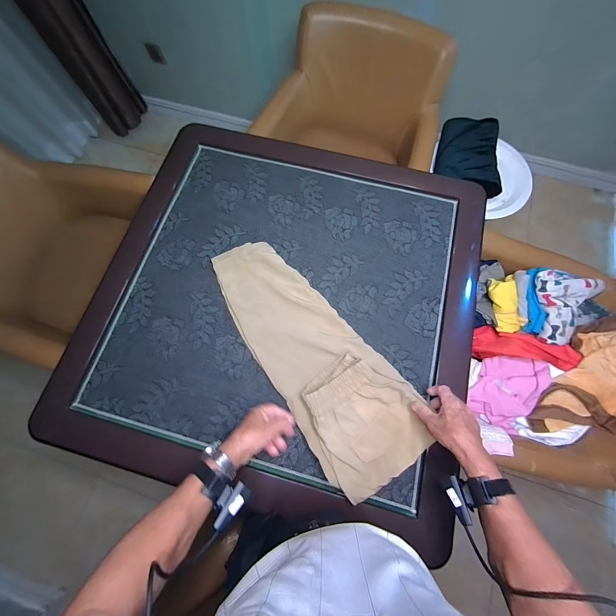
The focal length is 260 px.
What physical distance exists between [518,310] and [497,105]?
1.474m

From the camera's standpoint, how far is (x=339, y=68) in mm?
989

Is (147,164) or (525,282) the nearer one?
(525,282)

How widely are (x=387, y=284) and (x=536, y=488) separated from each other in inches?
60.54

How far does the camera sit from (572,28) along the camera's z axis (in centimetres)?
120.7

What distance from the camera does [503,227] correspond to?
1524 mm

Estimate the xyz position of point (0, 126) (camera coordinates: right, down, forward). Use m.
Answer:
(-1.663, -0.983, 1.419)

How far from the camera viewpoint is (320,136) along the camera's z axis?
45.17 inches

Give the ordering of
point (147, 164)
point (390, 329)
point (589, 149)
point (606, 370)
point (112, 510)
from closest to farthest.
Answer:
1. point (390, 329)
2. point (606, 370)
3. point (112, 510)
4. point (589, 149)
5. point (147, 164)

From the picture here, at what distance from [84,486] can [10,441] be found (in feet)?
1.128

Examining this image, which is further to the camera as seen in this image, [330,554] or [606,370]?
[606,370]

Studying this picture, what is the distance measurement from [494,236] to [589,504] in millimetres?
1359

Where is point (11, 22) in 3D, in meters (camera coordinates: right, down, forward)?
(-1.476, -1.422, 1.305)

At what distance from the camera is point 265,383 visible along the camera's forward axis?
0.612m

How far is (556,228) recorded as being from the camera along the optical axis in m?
1.560

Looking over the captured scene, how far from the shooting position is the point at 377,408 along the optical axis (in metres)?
0.577

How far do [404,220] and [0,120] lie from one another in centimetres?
217.8

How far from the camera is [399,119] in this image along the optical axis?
1.066 meters

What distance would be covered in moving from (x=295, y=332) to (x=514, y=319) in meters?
0.691

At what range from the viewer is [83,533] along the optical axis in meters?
1.079

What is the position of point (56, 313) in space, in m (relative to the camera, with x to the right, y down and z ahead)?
(-1.019, 0.023, 1.063)

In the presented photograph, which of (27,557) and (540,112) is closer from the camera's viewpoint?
(27,557)

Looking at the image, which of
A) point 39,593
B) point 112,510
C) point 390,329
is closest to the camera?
point 390,329
